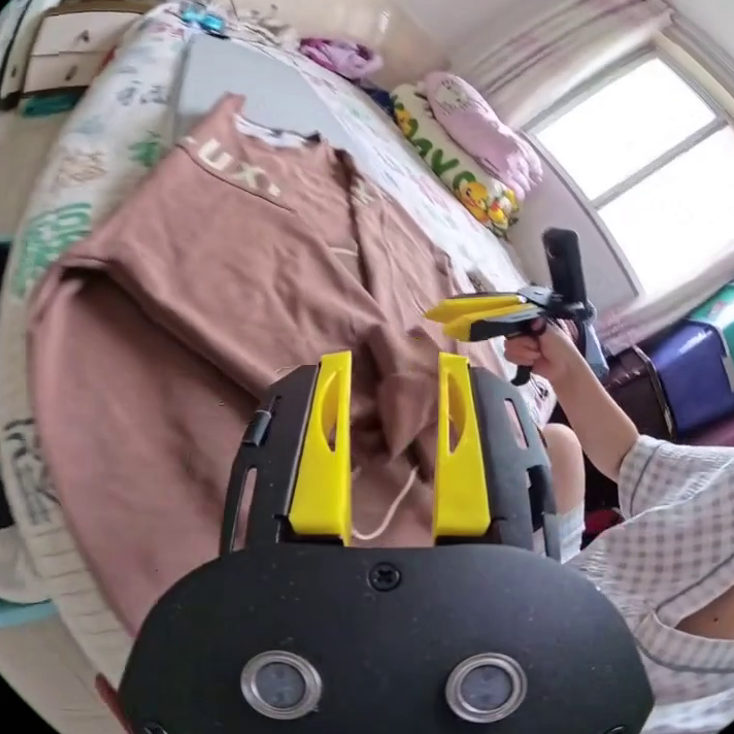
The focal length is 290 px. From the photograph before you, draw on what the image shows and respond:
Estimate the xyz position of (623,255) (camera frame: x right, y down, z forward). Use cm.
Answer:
(160.3, -68.9, 127.5)

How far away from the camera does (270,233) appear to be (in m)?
0.290

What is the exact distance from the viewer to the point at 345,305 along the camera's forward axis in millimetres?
311

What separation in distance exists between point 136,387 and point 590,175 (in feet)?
7.896

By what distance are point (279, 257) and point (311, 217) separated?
118 mm

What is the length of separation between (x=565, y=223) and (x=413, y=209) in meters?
1.414

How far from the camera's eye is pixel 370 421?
26.5 centimetres

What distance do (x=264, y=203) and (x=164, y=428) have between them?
0.887 ft

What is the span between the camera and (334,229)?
0.380 m

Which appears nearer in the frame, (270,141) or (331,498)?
(331,498)

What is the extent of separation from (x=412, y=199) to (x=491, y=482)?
822mm

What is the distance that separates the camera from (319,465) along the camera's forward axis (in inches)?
3.03

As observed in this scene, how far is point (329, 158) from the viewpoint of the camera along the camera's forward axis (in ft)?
1.553

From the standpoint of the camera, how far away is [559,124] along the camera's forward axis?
1327 mm

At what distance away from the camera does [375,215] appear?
18.31 inches

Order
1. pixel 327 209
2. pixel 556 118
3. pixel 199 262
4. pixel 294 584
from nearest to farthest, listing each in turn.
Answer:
pixel 294 584, pixel 199 262, pixel 327 209, pixel 556 118

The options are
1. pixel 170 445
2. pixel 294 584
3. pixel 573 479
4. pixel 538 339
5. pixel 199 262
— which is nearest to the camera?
pixel 294 584

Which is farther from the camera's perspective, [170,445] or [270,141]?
[270,141]

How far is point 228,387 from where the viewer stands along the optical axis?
0.661 feet

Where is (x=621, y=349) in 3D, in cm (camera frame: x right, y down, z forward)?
(133.4, -7.2, 115.4)

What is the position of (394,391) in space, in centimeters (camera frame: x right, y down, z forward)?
(2.5, 2.2, 26.3)

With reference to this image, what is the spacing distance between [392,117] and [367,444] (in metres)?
1.783

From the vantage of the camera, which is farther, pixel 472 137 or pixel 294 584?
pixel 472 137
